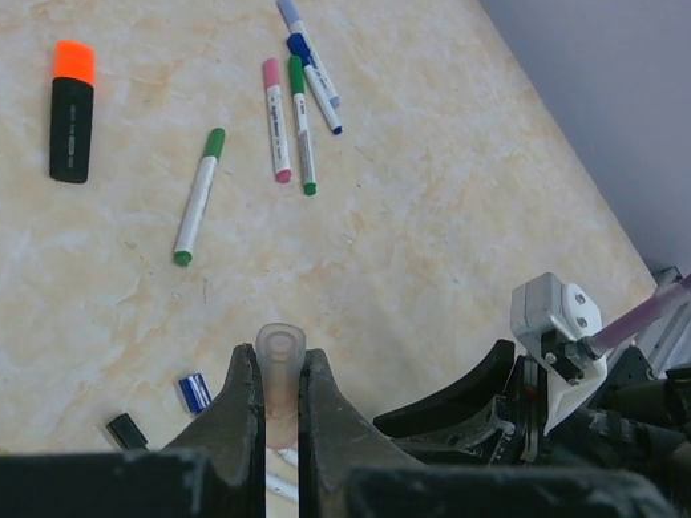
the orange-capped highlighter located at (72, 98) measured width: 2.6 cm
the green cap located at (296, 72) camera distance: 47.9 cm
